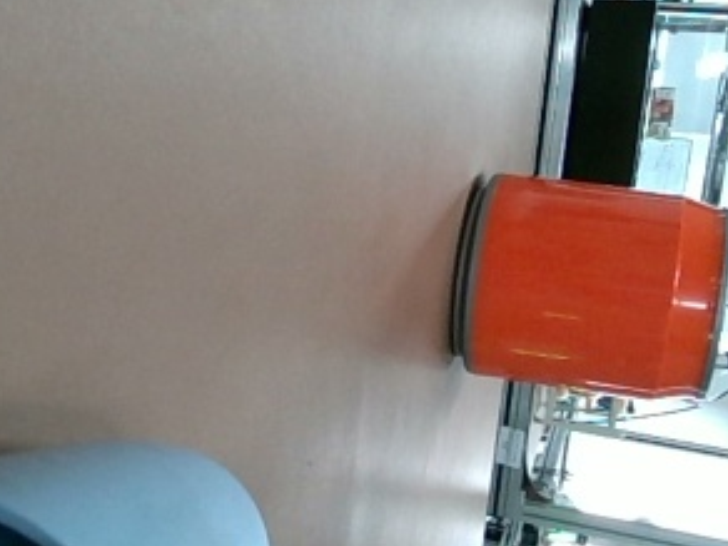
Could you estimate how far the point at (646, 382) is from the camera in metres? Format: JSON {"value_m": 0.777}
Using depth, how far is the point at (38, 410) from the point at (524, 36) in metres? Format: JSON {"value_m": 0.871}
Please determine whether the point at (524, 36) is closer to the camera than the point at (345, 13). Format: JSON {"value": false}
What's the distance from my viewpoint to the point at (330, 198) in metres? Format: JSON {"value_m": 0.441}
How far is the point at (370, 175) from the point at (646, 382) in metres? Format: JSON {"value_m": 0.376}
